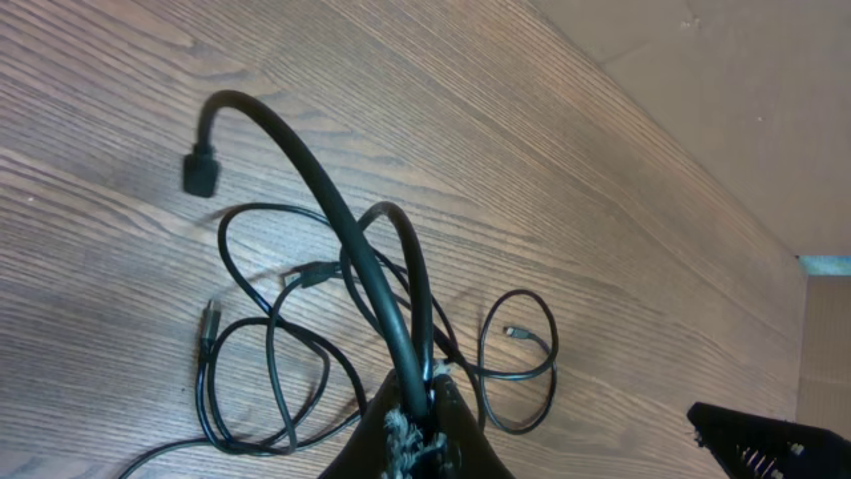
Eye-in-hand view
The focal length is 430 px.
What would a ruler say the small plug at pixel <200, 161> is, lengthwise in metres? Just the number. 0.037
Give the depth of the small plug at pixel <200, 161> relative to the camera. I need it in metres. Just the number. 0.306
